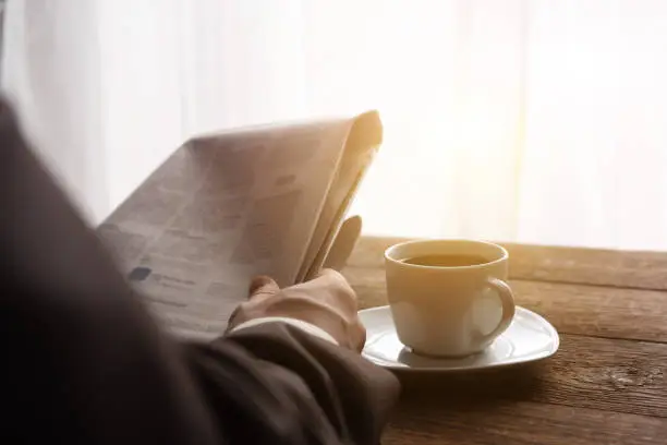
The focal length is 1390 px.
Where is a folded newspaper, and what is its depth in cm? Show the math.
Position in the image: (238, 216)
Edge pixels: (131, 281), (381, 129)
Size in the image = sqrt((381 - 131)^2 + (281 - 129)^2) = 293 px
Actual size: about 24.1 cm
Distance = focal length * actual size / size in the image = 1390 * 24.1 / 293 = 114.3 cm
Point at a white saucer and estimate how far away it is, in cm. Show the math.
Position in the image: (496, 355)
Edge pixels: (365, 346), (559, 341)
Size in the image = sqrt((559 - 365)^2 + (346 - 341)^2) = 194 px
Actual size: about 15.1 cm
Distance = focal length * actual size / size in the image = 1390 * 15.1 / 194 = 108.2 cm
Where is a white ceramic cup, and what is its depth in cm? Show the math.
Position in the image: (449, 297)
Edge pixels: (387, 286), (513, 309)
Size in the image = sqrt((513 - 387)^2 + (309 - 286)^2) = 128 px
Actual size: about 9.6 cm
Distance = focal length * actual size / size in the image = 1390 * 9.6 / 128 = 104.2 cm
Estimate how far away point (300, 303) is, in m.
0.975
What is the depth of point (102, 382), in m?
0.678
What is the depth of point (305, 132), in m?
1.182
